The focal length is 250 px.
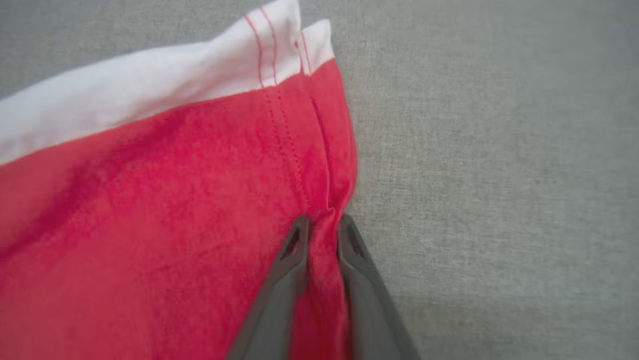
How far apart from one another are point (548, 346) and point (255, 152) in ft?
0.43

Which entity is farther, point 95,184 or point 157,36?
point 157,36

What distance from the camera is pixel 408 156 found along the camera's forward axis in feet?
0.32

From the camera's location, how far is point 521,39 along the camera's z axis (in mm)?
100

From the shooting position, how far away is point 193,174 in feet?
0.32

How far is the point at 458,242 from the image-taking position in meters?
0.09

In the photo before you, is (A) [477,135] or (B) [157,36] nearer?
(A) [477,135]

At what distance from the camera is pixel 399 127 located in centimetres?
9.9

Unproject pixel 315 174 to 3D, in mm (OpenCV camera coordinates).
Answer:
(-1, -10, 93)

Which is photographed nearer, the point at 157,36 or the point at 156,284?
the point at 156,284

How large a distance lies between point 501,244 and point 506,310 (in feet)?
0.08

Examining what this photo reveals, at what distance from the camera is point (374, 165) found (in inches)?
3.87

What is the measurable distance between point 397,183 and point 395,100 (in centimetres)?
3.5

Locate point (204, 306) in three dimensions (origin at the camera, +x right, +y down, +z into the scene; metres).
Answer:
(-0.042, 0.039, 0.090)

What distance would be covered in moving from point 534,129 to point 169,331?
0.16 m

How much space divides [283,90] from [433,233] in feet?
0.26

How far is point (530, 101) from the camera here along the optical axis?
96mm

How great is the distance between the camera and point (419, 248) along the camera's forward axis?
93 millimetres

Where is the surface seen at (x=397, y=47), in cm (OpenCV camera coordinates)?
(3.4, -6.5, 10.5)

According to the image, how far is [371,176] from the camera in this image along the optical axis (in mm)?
98

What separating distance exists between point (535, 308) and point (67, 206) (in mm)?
184
